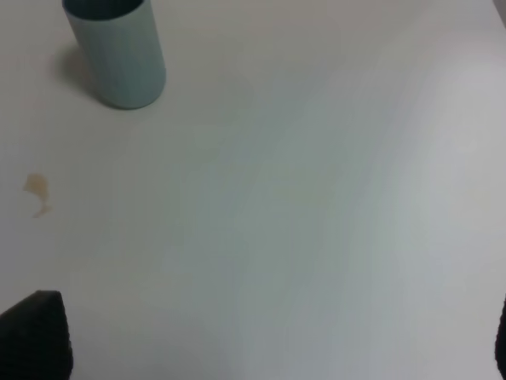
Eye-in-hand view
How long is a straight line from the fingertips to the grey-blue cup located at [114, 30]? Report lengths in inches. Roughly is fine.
14

